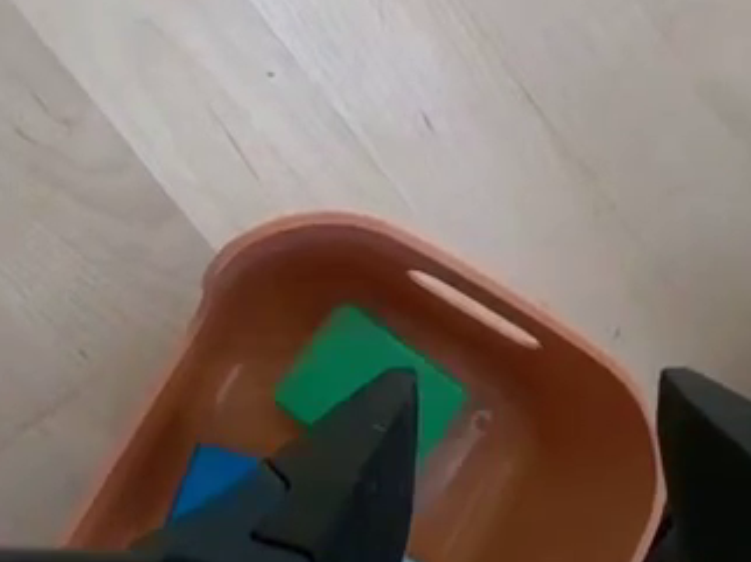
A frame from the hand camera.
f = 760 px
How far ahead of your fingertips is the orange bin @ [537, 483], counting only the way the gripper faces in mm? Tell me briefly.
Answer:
Around 72 mm to go.
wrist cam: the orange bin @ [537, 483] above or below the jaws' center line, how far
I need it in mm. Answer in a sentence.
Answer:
Offset is 70 mm down.
